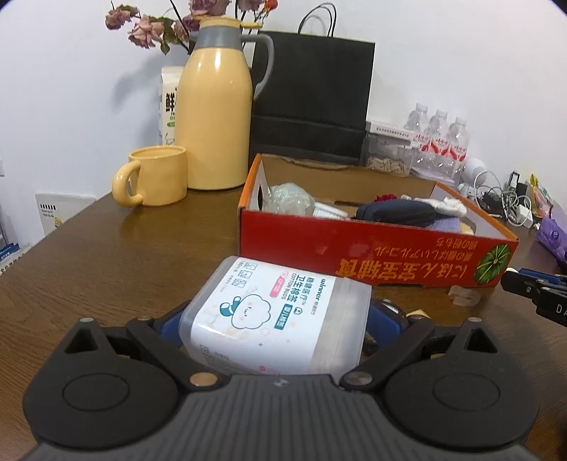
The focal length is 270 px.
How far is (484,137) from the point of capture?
57.0 cm

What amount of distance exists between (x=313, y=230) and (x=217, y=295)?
0.384 feet

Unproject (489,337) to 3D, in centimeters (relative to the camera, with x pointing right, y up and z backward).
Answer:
(7.4, -3.6, -6.8)

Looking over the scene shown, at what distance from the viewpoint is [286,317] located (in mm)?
104

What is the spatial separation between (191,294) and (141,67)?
2.329 feet

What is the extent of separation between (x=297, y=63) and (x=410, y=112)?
323 millimetres

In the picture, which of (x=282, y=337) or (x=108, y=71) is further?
(x=108, y=71)

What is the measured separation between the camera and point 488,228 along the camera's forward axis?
28.5 cm

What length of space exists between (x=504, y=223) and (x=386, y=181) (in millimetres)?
419

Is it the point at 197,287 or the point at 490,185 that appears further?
the point at 490,185

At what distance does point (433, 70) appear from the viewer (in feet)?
1.676

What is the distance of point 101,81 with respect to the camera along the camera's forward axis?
1.881 ft

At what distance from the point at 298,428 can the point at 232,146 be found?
43.8 cm

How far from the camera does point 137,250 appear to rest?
0.863ft

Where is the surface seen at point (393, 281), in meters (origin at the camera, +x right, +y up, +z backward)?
(0.110, -0.044, -0.243)

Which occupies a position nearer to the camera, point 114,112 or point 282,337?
point 282,337

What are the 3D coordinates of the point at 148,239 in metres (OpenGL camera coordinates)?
(-0.158, -0.003, -0.286)

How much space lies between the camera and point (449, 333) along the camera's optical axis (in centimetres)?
8.1

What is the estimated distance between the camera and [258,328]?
3.96 inches

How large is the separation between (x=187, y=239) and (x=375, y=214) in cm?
20.9

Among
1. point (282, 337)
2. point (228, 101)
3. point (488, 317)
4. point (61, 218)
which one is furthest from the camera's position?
point (61, 218)

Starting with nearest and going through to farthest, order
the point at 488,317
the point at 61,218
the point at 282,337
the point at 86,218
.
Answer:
the point at 282,337
the point at 488,317
the point at 86,218
the point at 61,218

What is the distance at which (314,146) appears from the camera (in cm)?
53.8
